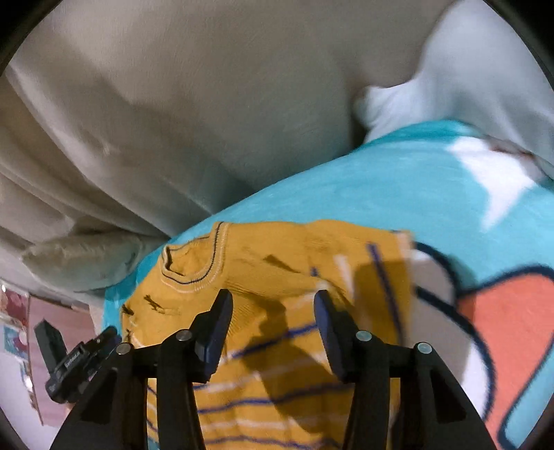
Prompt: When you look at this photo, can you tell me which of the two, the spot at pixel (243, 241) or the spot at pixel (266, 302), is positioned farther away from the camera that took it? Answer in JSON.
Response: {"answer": "spot at pixel (243, 241)"}

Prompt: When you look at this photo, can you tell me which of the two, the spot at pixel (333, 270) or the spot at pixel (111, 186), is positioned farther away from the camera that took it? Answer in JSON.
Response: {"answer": "spot at pixel (111, 186)"}

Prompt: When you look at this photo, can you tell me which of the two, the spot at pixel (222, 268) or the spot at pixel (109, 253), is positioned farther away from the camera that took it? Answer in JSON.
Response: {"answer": "spot at pixel (109, 253)"}

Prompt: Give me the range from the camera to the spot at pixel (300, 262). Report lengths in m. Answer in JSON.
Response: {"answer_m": 0.167}

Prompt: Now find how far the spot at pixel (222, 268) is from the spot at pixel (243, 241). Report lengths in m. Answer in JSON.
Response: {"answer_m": 0.034}

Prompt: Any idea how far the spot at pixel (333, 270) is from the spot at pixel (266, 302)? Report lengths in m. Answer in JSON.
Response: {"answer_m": 0.058}

